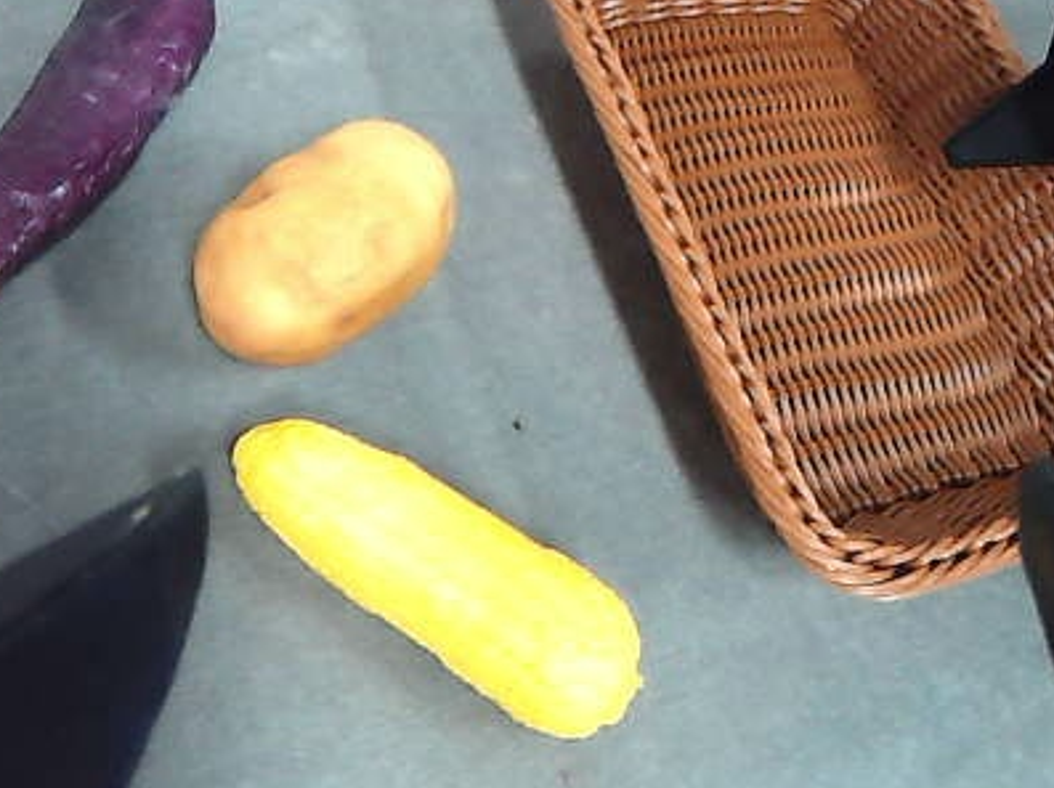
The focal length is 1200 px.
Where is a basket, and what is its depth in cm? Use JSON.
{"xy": [911, 327], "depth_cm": 47.9}
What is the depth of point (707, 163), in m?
0.492
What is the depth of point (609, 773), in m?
0.359
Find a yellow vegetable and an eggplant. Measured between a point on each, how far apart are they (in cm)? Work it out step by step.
Yellow vegetable: pixel (519, 616), depth ≈ 33.3 cm
Eggplant: pixel (134, 46), depth ≈ 40.2 cm
Offset in the image plane ≈ 21.6 cm
Depth offset = 40.2 − 33.3 = 6.9 cm
Total distance = √(offset in the image plane² + depth offset²) = √(21.6² + 6.9²) = 22.7 cm
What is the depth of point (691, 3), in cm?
53.1
